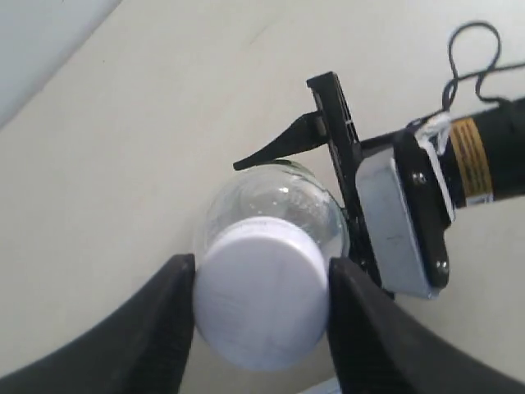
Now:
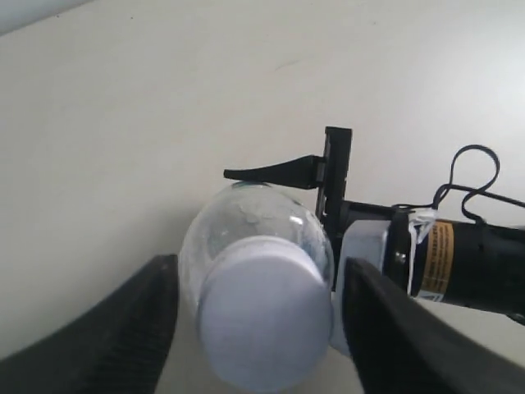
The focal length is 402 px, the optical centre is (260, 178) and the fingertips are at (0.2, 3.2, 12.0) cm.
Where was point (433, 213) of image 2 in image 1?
[444, 116]
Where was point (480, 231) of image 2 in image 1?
[505, 111]
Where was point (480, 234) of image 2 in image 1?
[506, 115]
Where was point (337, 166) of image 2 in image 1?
[333, 113]
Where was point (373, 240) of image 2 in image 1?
[384, 172]
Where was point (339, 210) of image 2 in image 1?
[351, 154]
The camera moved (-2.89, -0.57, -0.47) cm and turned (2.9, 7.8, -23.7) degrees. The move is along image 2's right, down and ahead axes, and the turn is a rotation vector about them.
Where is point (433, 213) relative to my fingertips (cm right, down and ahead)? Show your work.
Match in image 1: (444, 116)
Lens distortion: small
Corrected for the turn = (444, 116) rotated by (-2.9, -7.8, 23.7) degrees = (387, 203)
Parallax in x = 387 - 433 = -46 px
Pixels from centre = 387 - 260 = 127 px
Depth = (focal length · move right - pixels from centre · move ahead) / parallax = (402 · (-2.89) - 127 · (-0.47)) / (-46) = (-1161.78 - (-59.69)) / (-46) = -1102.09 / (-46) = 24.0 cm
Right of the camera = (x - centre x) · depth / focal length = (433 - 260) · 24.0 / 402 = 10.3 cm
Down from the camera = (y - centre y) · depth / focal length = (213 - 178) · 24.0 / 402 = 2.1 cm
Offset = (right, down, depth) - fingertips = (10.3, 2.1, 24.0) - (0.2, 3.2, 12.0) = (10.1, -1.1, 12.0) cm
Between the fingers? no
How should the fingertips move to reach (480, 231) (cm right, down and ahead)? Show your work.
Match in image 1: (505, 111)
Lens distortion: small
Corrected for the turn = (505, 111) rotated by (-2.9, -7.8, 23.7) degrees = (438, 221)
Parallax in x = 438 - 480 = -42 px
Pixels from centre = 438 - 260 = 178 px
Depth = (focal length · move right - pixels from centre · move ahead) / parallax = (402 · (-2.89) - 178 · (-0.47)) / (-42) = (-1161.78 - (-83.66)) / (-42) = -1078.12 / (-42) = 25.7 cm
Right of the camera ≈ 13.8 cm
Down from the camera ≈ 3.3 cm
Offset = (right, down, depth) - fingertips = (13.8, 3.3, 25.7) - (0.2, 3.2, 12.0) = (13.6, 0.1, 13.7) cm
Between the fingers? no
